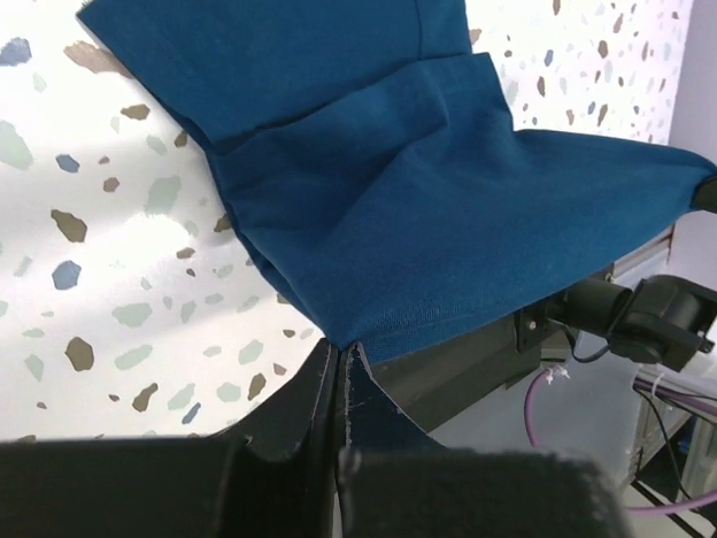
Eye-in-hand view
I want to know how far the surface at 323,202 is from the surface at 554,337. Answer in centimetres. Estimated: 40.3 centimetres.
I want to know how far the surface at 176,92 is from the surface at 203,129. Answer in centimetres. Estimated: 2.2 centimetres.
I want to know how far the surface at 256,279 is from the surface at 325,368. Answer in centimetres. Estimated: 19.3 centimetres.
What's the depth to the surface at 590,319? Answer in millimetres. Roughly 483 millimetres.
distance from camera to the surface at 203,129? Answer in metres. It's about 0.246 metres away.
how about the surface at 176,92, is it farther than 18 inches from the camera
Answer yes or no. No.
